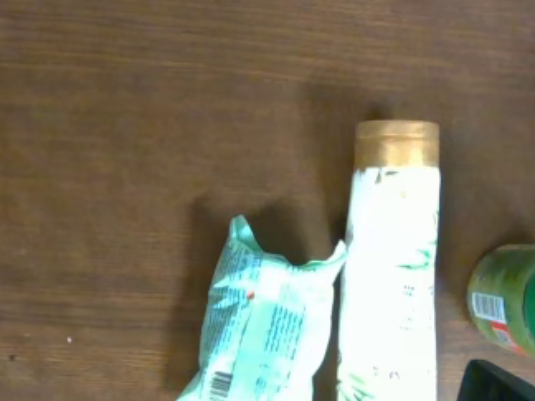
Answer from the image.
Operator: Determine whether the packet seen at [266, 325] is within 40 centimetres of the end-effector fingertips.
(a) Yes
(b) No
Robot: (a) Yes
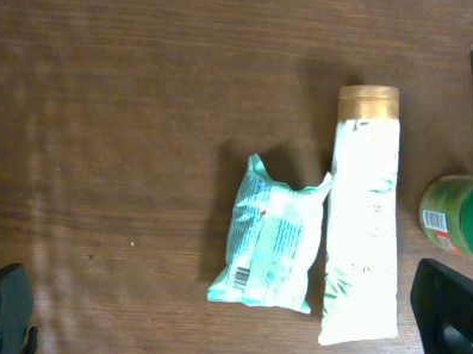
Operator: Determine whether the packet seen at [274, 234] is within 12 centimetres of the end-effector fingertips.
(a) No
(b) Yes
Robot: (a) No
